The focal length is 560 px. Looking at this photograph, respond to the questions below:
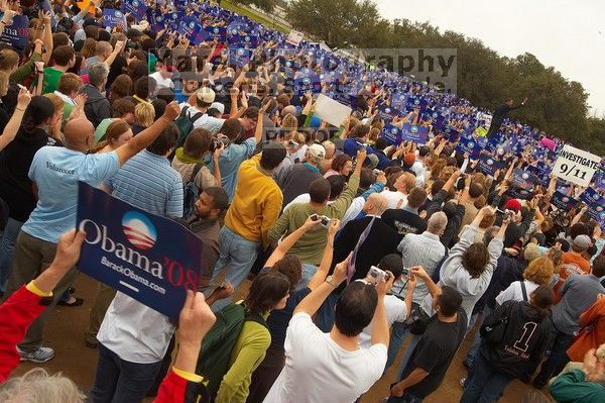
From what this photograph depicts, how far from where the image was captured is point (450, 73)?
178ft

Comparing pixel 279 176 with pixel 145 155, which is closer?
pixel 145 155

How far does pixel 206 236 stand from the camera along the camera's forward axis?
4316 mm

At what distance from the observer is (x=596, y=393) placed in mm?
3559

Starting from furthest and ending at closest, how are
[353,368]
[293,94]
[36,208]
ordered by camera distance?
1. [293,94]
2. [36,208]
3. [353,368]

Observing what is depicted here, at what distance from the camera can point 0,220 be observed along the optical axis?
4.31 metres

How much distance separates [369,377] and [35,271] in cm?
281

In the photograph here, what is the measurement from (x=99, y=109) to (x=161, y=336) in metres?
4.01

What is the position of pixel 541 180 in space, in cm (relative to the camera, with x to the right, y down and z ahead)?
(659, -58, 1531)

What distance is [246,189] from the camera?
17.3 ft

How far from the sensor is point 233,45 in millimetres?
19000

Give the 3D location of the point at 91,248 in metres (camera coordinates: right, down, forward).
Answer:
(-0.91, 0.20, 2.41)

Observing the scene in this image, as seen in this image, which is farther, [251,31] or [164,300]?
[251,31]

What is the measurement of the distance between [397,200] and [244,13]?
6259cm

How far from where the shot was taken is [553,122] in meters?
56.6

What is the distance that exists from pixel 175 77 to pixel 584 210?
8.05 m

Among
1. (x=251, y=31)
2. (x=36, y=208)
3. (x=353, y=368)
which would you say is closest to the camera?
(x=353, y=368)

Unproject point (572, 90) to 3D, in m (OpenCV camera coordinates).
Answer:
(28.35, -11.66, 58.50)

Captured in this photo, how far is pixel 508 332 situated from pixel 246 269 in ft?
8.19

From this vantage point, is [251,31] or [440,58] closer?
[251,31]

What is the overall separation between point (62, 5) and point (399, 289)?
1154cm

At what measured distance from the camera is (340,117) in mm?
9914

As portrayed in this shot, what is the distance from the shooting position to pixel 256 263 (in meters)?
6.89
